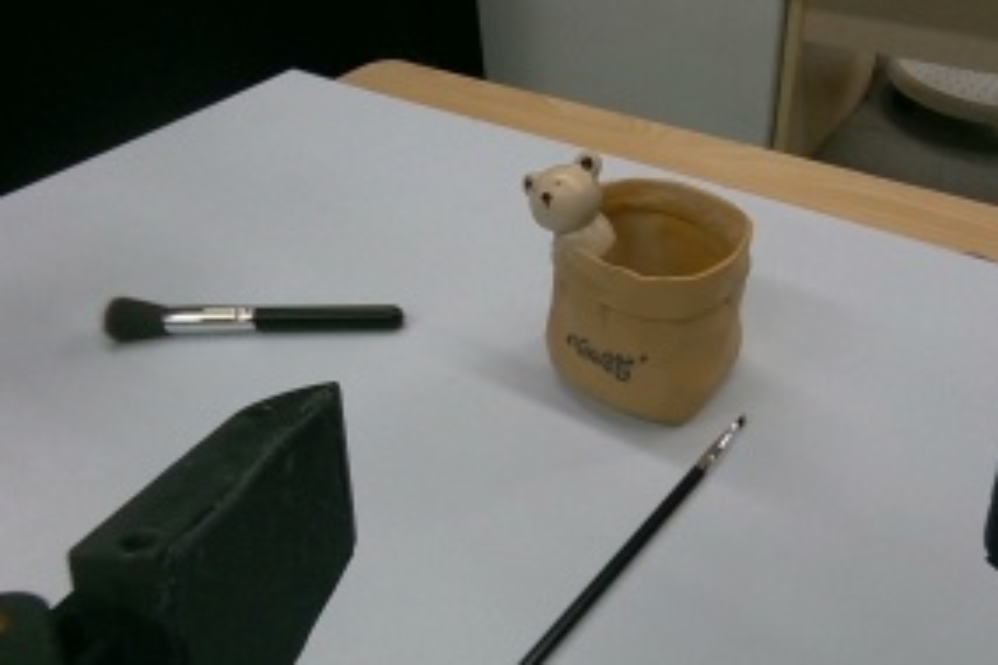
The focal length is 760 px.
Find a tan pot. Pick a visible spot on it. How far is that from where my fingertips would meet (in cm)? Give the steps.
Where the fingertips would meet: pixel (660, 415), depth: about 11.2 cm
Tan pot: pixel (649, 302), depth: about 27.7 cm
Forward = object depth - fingertip depth = 27.7 - 11.2 = 16.5 cm
Right of the fingertips: about 0.9 cm
Down from the fingertips: about -3.1 cm
Total distance = sqrt(forward^2 + right^2 + down^2) = sqrt(16.5^2 + 0.9^2 + (-3.1)^2) = 16.8 cm
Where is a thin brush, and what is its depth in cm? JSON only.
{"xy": [621, 561], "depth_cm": 27.0}
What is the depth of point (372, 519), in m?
0.291
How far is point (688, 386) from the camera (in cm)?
30.6
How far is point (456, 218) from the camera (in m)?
0.451
